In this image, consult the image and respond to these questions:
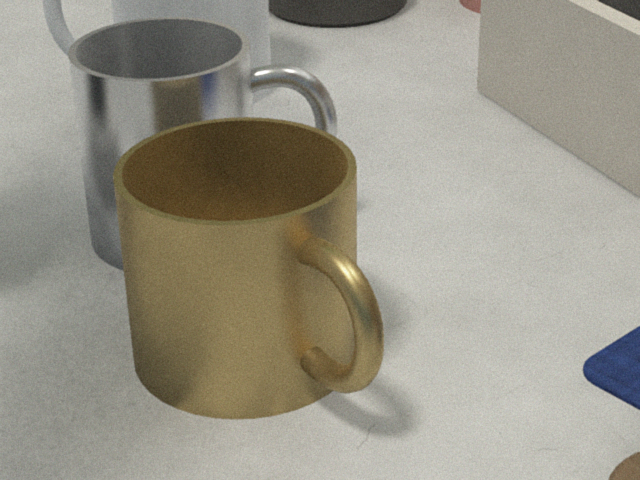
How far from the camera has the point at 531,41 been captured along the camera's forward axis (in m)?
0.628

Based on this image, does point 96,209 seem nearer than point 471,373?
No

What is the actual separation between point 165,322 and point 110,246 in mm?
110

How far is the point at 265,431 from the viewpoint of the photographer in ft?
1.409

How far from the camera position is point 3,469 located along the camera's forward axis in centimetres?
41.4

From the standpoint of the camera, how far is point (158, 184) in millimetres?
464

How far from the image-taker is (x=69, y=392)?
0.451m

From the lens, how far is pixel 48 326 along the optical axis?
0.490 m

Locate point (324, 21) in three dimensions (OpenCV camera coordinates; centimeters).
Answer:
(0.3, -13.9, 77.9)

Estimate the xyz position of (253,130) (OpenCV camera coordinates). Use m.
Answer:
(-0.026, -0.042, 0.470)

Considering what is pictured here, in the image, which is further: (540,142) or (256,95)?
(256,95)

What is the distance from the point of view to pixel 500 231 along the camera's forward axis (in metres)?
0.551

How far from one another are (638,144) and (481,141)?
9.3 centimetres

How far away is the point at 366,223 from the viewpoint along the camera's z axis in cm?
55.9

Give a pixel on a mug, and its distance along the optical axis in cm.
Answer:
(245,280), 40.7 cm

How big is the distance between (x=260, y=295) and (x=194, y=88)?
0.364 ft

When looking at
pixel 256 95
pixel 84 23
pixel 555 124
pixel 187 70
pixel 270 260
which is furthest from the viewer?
pixel 84 23
